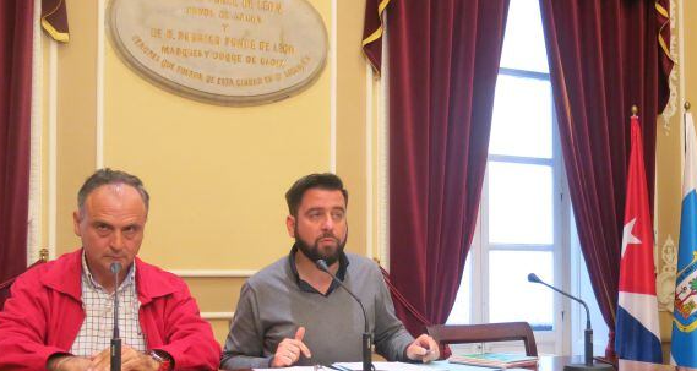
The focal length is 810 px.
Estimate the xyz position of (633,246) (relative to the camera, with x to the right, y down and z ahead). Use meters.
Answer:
(1.35, 0.29, 3.79)

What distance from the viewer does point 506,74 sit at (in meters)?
4.20

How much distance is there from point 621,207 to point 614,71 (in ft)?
2.27

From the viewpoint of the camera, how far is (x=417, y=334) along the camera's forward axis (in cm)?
350

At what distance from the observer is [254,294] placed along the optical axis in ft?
8.37

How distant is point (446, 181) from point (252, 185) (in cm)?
88

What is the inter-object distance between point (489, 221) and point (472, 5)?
1.08 m

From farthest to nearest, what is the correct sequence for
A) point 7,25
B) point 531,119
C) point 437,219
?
1. point 531,119
2. point 437,219
3. point 7,25

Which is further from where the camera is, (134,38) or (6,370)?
(134,38)

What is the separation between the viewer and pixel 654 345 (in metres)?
3.69

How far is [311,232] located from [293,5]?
1.26 metres

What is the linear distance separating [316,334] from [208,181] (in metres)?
1.02

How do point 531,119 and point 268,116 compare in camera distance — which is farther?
point 531,119

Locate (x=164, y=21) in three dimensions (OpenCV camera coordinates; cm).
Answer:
(-72, -64, 322)

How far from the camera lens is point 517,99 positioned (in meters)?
4.24

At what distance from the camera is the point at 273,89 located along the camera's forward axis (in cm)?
338

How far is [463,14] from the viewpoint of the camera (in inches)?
147

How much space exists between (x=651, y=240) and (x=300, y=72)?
1.83 m

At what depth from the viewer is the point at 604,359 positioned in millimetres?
2232

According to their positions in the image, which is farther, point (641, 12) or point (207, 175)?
point (641, 12)

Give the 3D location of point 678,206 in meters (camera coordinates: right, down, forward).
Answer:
(1.77, 0.11, 4.28)

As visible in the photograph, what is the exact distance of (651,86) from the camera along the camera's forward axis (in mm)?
4166

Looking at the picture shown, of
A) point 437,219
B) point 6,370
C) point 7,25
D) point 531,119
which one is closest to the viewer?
point 6,370
